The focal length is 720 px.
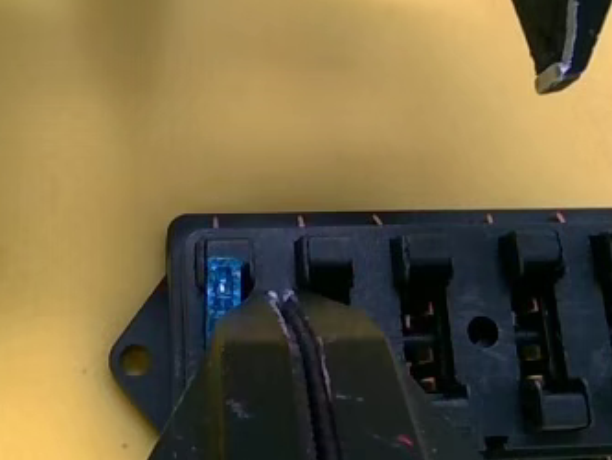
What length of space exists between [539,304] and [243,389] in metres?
0.069

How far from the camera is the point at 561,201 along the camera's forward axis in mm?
153

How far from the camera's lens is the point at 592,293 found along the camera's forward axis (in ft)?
0.399

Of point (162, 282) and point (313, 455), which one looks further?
point (162, 282)

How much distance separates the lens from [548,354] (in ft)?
0.390

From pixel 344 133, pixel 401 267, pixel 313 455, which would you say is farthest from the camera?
pixel 344 133

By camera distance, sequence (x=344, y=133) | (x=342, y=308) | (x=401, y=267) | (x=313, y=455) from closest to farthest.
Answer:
(x=313, y=455) < (x=342, y=308) < (x=401, y=267) < (x=344, y=133)

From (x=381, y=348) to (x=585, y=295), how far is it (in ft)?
0.192

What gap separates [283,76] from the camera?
146 millimetres

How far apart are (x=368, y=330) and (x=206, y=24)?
0.087 metres

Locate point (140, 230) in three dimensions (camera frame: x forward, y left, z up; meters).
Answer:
(0.127, 0.029, 0.000)

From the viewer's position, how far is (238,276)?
0.369 feet

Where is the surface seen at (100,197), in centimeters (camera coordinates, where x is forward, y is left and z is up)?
(12.7, 3.7, 0.6)

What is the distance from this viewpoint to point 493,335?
0.119 metres

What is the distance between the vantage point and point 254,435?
0.208 feet

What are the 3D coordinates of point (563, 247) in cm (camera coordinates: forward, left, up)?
(12.3, -4.2, -0.3)

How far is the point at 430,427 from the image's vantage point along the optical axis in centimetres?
6.7

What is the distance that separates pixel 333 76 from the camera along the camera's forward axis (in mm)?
149

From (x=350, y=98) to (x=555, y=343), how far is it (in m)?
0.061

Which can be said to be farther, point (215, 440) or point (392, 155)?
point (392, 155)

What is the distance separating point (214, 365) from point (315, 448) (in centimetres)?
1.4

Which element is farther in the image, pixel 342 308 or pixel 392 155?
pixel 392 155
